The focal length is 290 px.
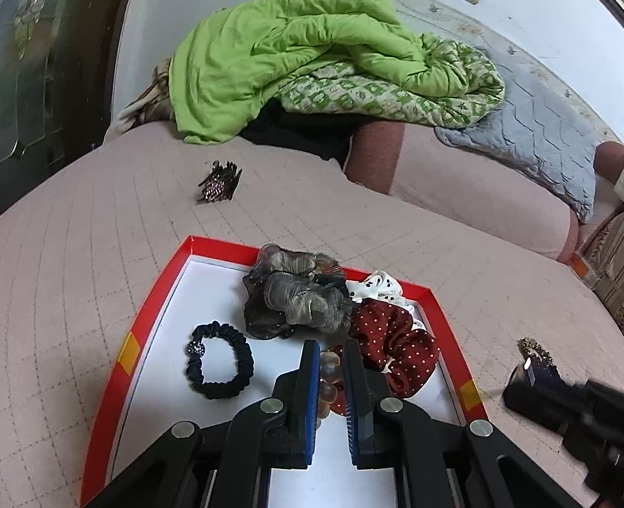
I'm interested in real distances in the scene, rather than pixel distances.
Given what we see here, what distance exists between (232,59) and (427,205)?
1.844ft

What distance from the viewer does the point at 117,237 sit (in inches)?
10.89

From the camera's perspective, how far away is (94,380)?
148 millimetres

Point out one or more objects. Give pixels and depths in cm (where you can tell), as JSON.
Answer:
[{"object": "red dotted scrunchie", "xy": [395, 340], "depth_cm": 19.8}, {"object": "pearl bead bracelet", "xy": [329, 372]}, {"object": "red-rimmed white tray", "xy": [150, 317], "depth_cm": 19.0}, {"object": "grey-brown scrunchie", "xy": [296, 298], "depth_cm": 18.6}, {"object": "black hair tie", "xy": [219, 366]}]

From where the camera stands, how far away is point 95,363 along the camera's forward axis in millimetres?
159

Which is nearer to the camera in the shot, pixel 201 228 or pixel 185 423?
pixel 185 423

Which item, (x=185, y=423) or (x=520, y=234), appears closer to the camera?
(x=185, y=423)

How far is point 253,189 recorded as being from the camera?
17.61 inches

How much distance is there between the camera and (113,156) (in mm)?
437

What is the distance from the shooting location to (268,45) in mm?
523

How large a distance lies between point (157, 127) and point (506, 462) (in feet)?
2.468

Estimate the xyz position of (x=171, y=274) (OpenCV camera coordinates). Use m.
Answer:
(-0.123, 0.016, 0.229)

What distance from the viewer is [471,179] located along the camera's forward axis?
24.30 inches

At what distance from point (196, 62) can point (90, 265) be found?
52.1cm

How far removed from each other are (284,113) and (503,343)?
620mm

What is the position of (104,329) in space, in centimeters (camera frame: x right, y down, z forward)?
(-17.0, 5.7, 18.4)

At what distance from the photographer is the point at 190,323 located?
21.2 centimetres

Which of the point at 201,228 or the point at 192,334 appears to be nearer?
the point at 192,334
